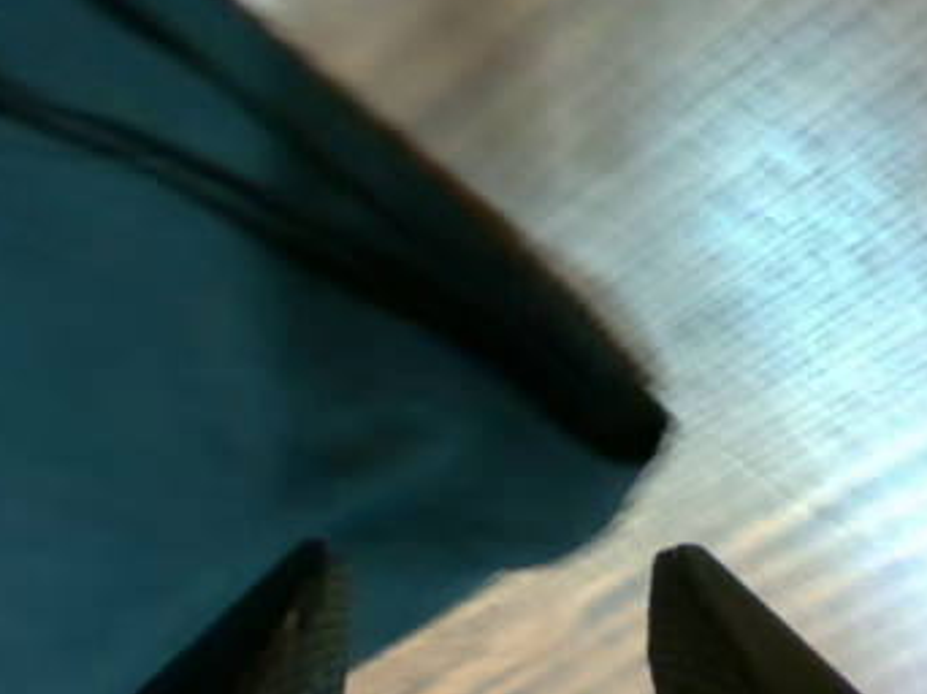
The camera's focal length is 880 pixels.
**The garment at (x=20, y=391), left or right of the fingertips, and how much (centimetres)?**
Left: 7.8 cm.

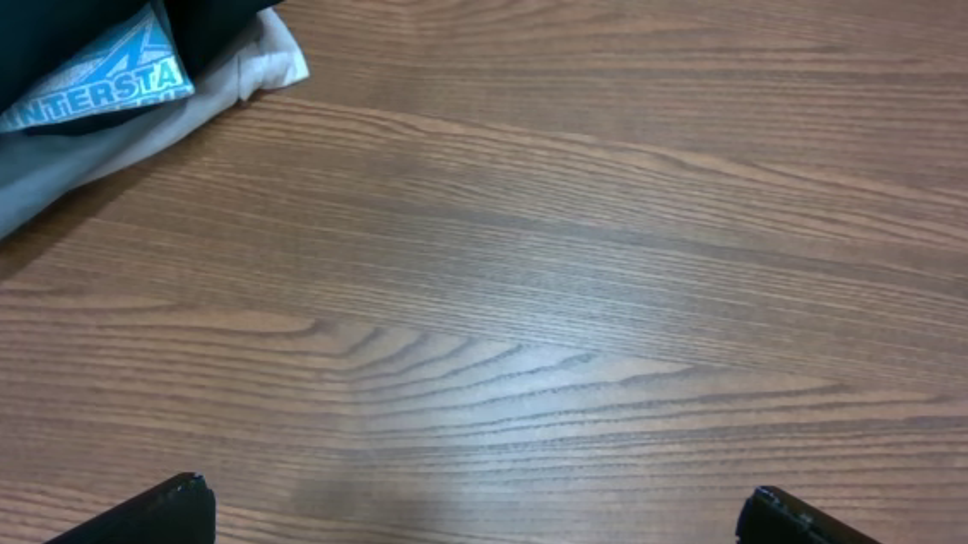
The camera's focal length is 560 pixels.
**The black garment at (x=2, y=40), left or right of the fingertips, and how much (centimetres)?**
Left: 21.5 cm.

